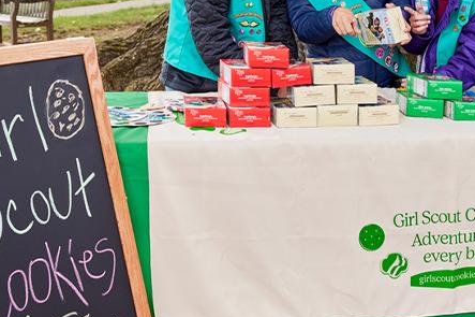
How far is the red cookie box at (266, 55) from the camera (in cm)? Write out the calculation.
Endpoints: (243, 55), (290, 56)
Actual size ~ 16.6 cm
Apparent size = sqrt((290 - 243)**2 + (56 - 55)**2) = 47 px
Focal length ~ 830 px
Distance from the camera = focal length * actual size / apparent size = 830 * 16.6 / 47 = 293.1 cm
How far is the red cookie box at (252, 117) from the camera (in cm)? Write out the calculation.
Endpoints: (227, 117), (271, 117)
Actual size ~ 15.4 cm
Apparent size = 271 - 227 = 44 px
Distance from the camera = focal length * actual size / apparent size = 830 * 15.4 / 44 = 290.5 cm
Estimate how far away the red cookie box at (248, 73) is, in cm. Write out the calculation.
Endpoints: (219, 72), (271, 76)
Actual size ~ 18.6 cm
Apparent size = sqrt((271 - 219)**2 + (76 - 72)**2) = 52 px
Distance from the camera = focal length * actual size / apparent size = 830 * 18.6 / 52 = 296.9 cm
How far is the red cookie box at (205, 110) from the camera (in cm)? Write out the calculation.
Endpoints: (182, 111), (227, 111)
Actual size ~ 15.7 cm
Apparent size = 227 - 182 = 45 px
Distance from the camera = focal length * actual size / apparent size = 830 * 15.7 / 45 = 289.6 cm
